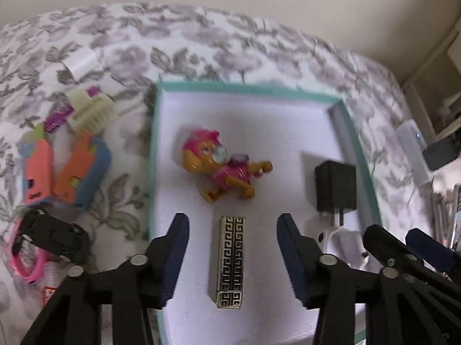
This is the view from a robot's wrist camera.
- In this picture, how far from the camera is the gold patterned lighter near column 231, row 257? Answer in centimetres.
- 16.7cm
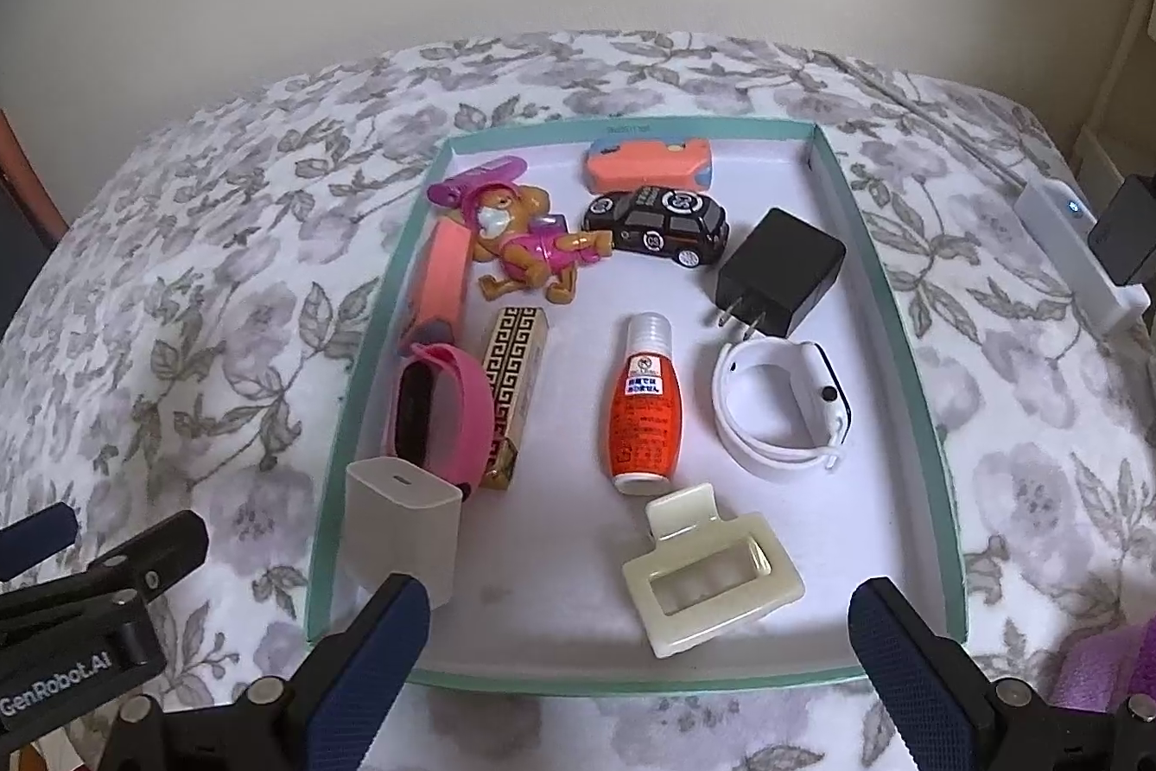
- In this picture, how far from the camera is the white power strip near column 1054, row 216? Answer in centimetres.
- 24.8cm
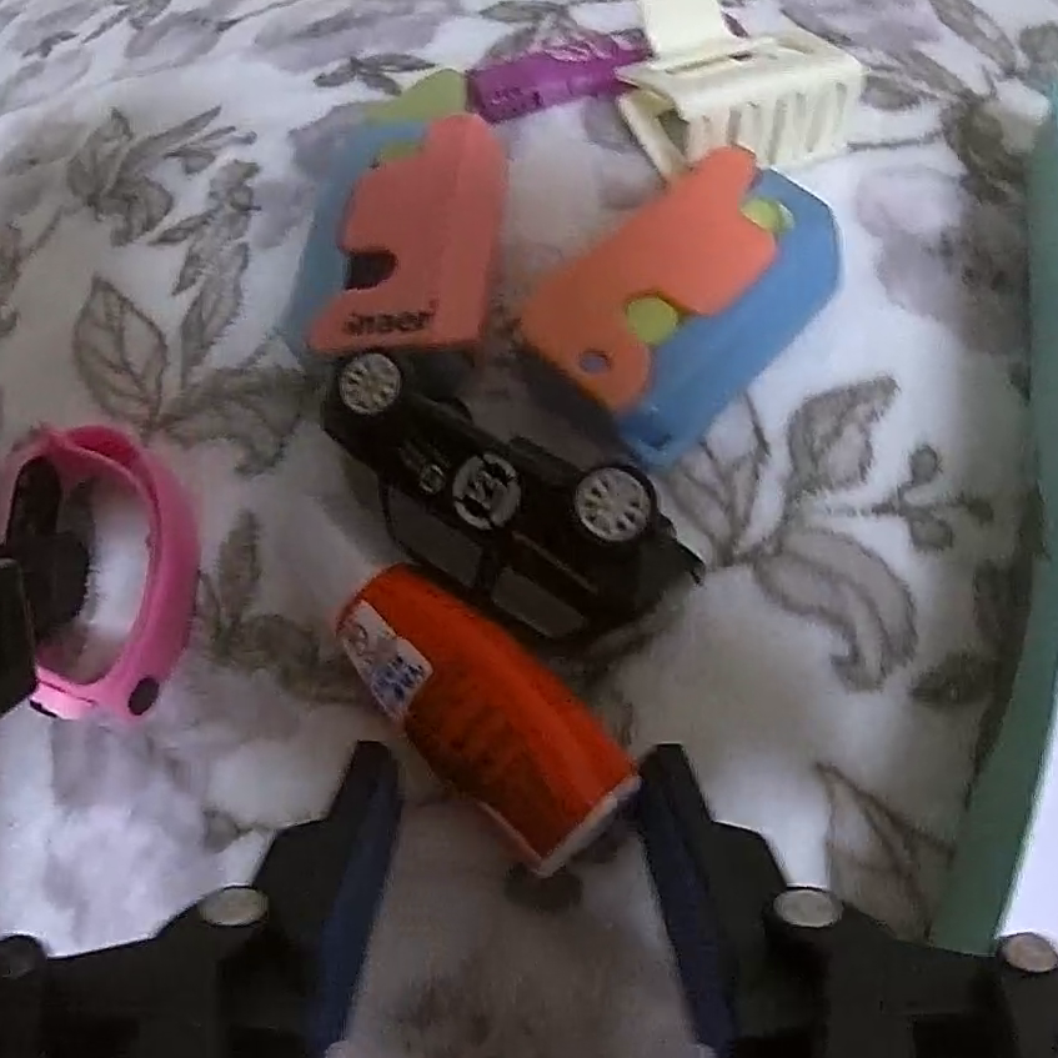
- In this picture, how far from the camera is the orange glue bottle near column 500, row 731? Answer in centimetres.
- 10.9cm
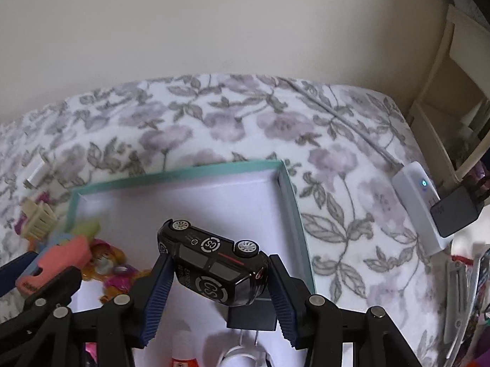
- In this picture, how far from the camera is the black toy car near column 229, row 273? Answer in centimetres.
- 9.8cm
